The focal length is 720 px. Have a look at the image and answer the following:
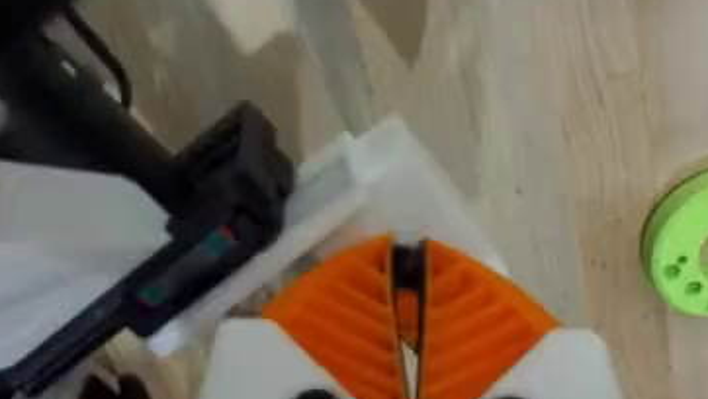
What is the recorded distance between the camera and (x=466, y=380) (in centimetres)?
13.0

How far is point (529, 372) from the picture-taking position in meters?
0.128

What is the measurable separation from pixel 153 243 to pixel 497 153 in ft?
0.796

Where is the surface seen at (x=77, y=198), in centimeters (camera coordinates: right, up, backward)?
(-5.8, 0.0, -15.5)

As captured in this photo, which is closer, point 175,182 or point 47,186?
point 47,186

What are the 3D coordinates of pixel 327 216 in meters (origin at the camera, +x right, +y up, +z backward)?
(-0.006, -0.004, -0.179)

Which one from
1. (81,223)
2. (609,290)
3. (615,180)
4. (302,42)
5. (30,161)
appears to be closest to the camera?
(81,223)

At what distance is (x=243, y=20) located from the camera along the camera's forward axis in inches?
13.70

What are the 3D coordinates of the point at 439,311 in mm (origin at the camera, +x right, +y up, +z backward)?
(18, -24, -150)

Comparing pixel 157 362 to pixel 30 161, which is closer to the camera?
pixel 30 161

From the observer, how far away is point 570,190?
1.276 ft

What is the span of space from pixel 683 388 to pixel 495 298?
1.189 ft

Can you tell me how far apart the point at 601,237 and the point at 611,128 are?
6.6 centimetres

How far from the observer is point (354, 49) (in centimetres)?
35.5

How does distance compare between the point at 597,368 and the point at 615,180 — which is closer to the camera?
the point at 597,368

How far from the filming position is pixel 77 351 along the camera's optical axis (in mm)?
197

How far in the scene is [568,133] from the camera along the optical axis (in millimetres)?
376

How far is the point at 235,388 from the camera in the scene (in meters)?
0.129

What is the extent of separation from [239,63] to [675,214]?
0.241m

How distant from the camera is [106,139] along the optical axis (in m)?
0.185

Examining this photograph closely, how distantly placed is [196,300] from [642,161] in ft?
0.933

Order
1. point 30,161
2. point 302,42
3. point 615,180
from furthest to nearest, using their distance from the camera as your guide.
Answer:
point 615,180 > point 302,42 > point 30,161

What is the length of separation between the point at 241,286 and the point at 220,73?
19.7cm
